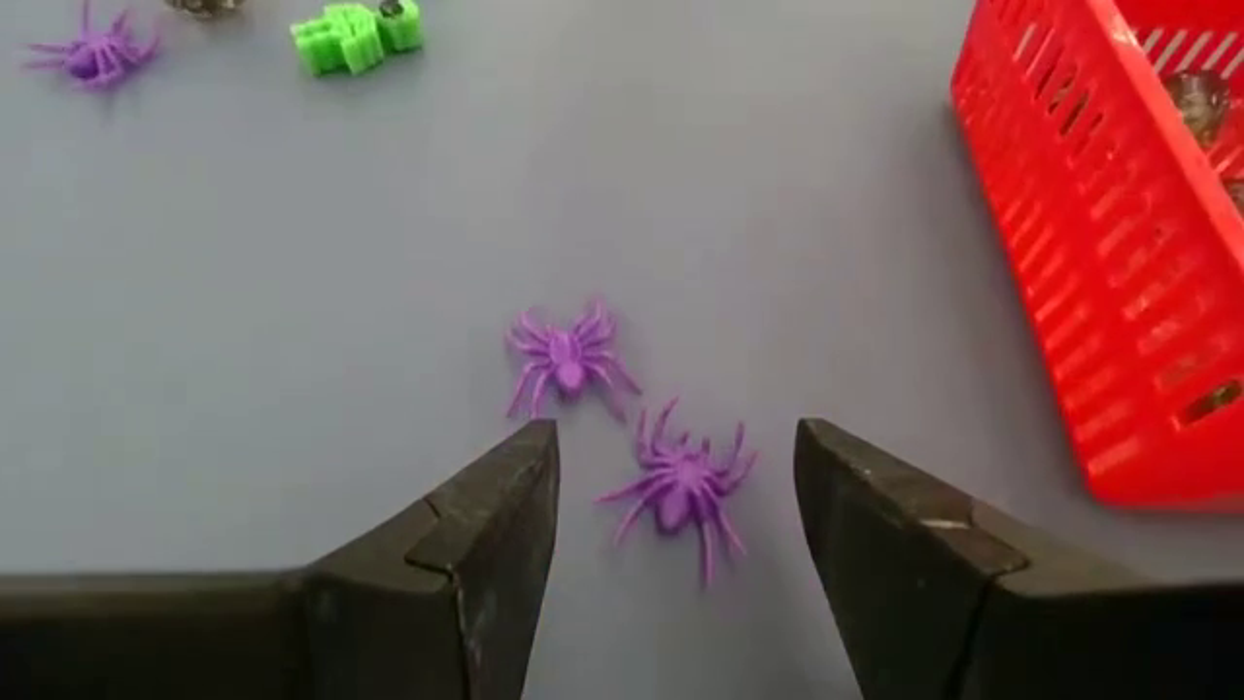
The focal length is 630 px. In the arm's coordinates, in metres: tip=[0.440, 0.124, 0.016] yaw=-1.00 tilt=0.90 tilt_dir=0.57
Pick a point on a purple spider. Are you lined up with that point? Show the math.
Purple spider: at (685, 487)
Going straight down, the gripper lands at: (671, 486)
Error right in the picture ≈ 0.003 m
Error up in the picture ≈ -0.001 m
Picture right, in the arm's axes = (cos(yaw), sin(yaw)) = (cos(-1.00), sin(-1.00)) = (0.540, -0.841)
Picture up, in the arm's axes = (-sin(yaw), cos(yaw)) = (0.841, 0.540)
Move = error right * picture right + error up * picture up = 0.003 * (0.540, -0.841) + (-0.001) * (0.841, 0.540) = (0.001, -0.003) m
Target = tip + move = (0.440, 0.124) + (0.001, -0.003) = (0.441, 0.121) m
Length of the move = sqrt(0.001^2 + (-0.003)^2) = 0.003 m
Lined up (within 0.02 m)? 0.003 < 0.02, so yes
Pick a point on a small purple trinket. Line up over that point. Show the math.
Small purple trinket: at (102, 57)
Going straight down, the gripper lands at: (671, 486)
Error right in the picture ≈ -0.153 m
Error up in the picture ≈ 0.116 m
Picture right, in the arm's axes = (cos(yaw), sin(yaw)) = (cos(-1.00), sin(-1.00)) = (0.540, -0.841)
Picture up, in the arm's axes = (-sin(yaw), cos(yaw)) = (0.841, 0.540)
Move = error right * picture right + error up * picture up = -0.153 * (0.540, -0.841) + 0.116 * (0.841, 0.540) = (0.015, 0.191) m
Target = tip + move = (0.440, 0.124) + (0.015, 0.191) = (0.455, 0.315) m
Length of the move = sqrt(0.015^2 + 0.191^2) = 0.192 m
Lined up already (within 0.02 m)? 0.192 >= 0.02, so no
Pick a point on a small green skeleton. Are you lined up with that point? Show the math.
Small green skeleton: at (346, 39)
Going straight down, the gripper lands at: (671, 486)
Error right in the picture ≈ -0.084 m
Error up in the picture ≈ 0.118 m
Picture right, in the arm's axes = (cos(yaw), sin(yaw)) = (cos(-1.00), sin(-1.00)) = (0.540, -0.841)
Picture up, in the arm's axes = (-sin(yaw), cos(yaw)) = (0.841, 0.540)
Move = error right * picture right + error up * picture up = -0.084 * (0.540, -0.841) + 0.118 * (0.841, 0.540) = (0.054, 0.134) m
Target = tip + move = (0.440, 0.124) + (0.054, 0.134) = (0.494, 0.258) m
Length of the move = sqrt(0.054^2 + 0.134^2) = 0.144 m
Lined up (within 0.02 m)? 0.144 >= 0.02, so no
